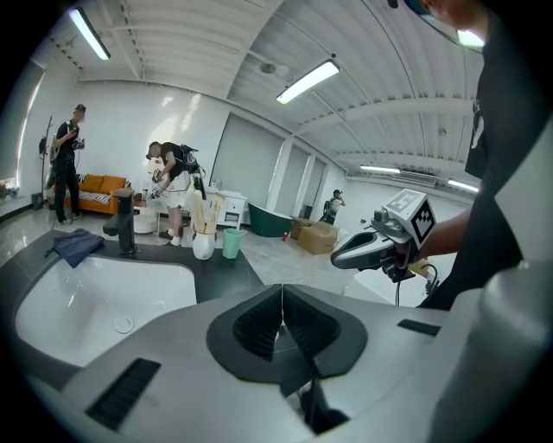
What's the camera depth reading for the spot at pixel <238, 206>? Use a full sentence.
In this image, the depth of the spot at pixel <238, 206> is roughly 2.61 m.
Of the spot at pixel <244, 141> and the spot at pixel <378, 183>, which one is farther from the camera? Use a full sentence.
Of the two, the spot at pixel <378, 183> and the spot at pixel <244, 141>, the farther is the spot at pixel <378, 183>.
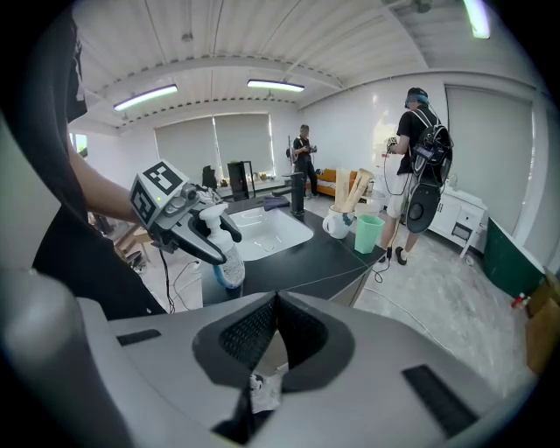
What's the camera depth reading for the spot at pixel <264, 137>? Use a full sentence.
In this image, the depth of the spot at pixel <264, 137> is roughly 3.38 m.
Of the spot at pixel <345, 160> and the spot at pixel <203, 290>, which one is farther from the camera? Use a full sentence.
Of the two, the spot at pixel <203, 290> and the spot at pixel <345, 160>, the farther is the spot at pixel <345, 160>.
